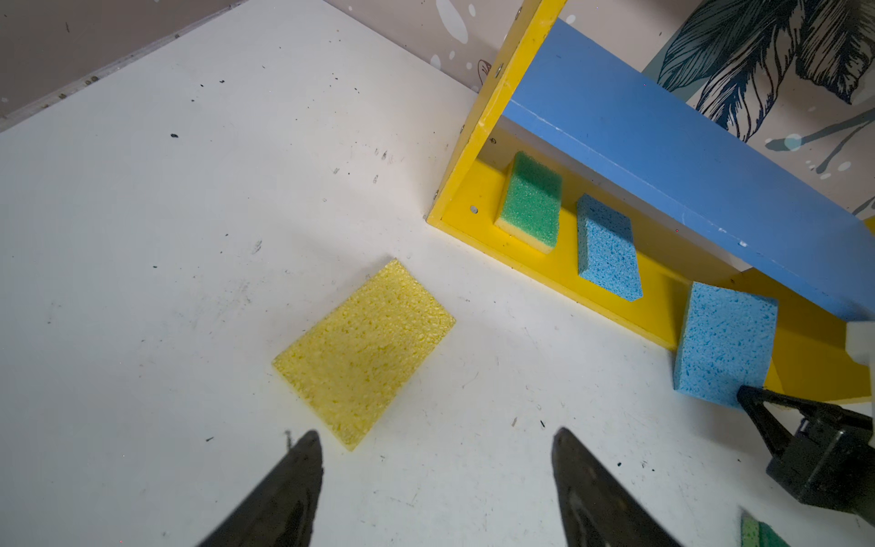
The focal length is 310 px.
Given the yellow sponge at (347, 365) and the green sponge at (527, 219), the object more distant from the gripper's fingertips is the green sponge.
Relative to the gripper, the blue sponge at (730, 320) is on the right.
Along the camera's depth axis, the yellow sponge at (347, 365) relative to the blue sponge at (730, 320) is closer.
